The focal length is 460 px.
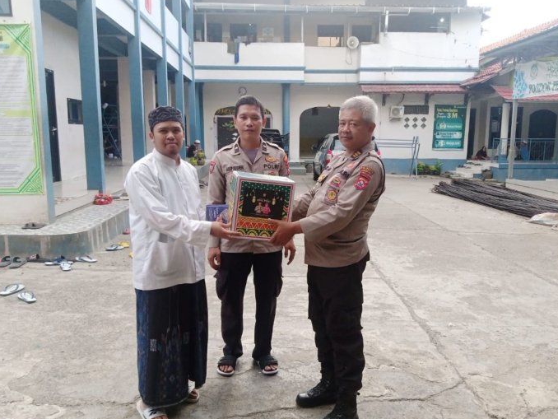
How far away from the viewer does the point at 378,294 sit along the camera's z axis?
4.26 meters

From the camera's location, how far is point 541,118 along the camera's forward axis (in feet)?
60.8

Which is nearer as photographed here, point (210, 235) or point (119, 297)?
point (210, 235)

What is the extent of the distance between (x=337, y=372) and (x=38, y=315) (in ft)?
8.32

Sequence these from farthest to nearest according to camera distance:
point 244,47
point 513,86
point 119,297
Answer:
point 244,47 → point 513,86 → point 119,297

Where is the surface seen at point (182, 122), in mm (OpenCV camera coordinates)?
(-485, -437, 2323)

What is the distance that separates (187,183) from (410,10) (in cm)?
1626

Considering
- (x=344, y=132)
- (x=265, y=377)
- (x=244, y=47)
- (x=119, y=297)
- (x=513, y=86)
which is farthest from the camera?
(x=244, y=47)

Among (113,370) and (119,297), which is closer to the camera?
(113,370)

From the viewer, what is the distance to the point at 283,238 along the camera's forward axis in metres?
2.24

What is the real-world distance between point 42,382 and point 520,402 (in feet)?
8.87

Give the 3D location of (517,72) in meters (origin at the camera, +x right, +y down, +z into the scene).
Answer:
(5.97, -3.42, 11.61)

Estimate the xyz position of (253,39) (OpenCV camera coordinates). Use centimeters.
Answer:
(-99, -647, 1771)

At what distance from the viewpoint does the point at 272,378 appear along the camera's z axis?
9.08 ft

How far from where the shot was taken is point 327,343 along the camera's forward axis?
2.46 metres

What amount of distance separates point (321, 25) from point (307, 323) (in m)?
16.7

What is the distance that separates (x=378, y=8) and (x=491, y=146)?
7.83 m

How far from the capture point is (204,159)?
15222mm

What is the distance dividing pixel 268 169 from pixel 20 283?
116 inches

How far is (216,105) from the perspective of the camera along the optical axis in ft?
59.8

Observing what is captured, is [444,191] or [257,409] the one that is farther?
[444,191]

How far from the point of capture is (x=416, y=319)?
367 centimetres

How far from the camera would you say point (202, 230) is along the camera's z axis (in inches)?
85.3
